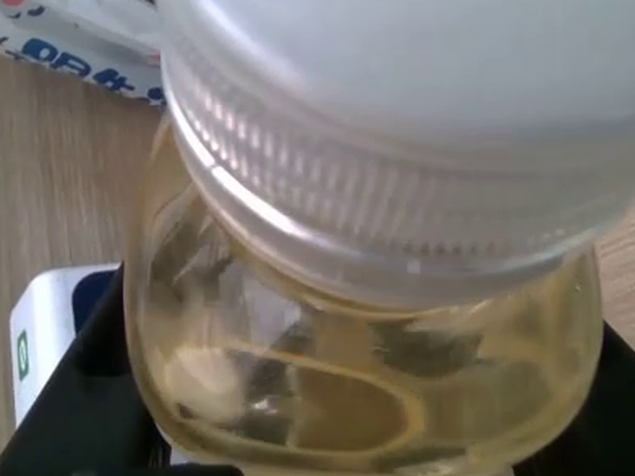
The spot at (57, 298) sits 7 inches from the camera.
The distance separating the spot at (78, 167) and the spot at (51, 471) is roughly 9 inches.
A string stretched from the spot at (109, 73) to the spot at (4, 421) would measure 7 inches.
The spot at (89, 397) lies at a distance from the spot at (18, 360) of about 5 inches.
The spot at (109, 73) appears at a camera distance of 10 inches.
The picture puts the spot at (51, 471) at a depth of 3 inches.
